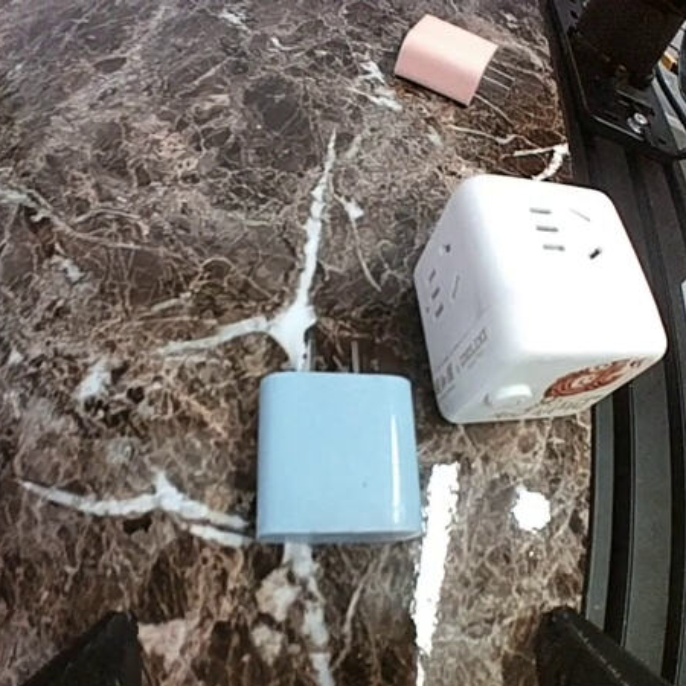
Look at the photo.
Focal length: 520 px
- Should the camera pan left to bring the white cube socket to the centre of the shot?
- No
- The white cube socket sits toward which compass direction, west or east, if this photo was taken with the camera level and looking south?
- West
